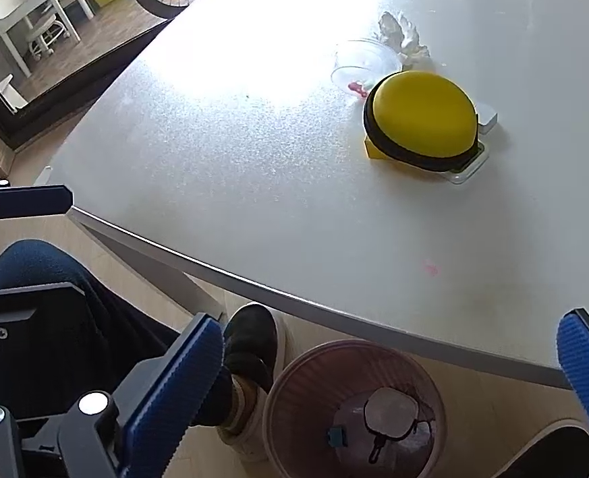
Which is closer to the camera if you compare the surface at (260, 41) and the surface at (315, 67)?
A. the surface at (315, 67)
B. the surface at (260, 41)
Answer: A
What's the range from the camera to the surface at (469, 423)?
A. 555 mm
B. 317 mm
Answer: A
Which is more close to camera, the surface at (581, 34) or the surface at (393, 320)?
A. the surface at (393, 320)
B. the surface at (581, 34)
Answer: A
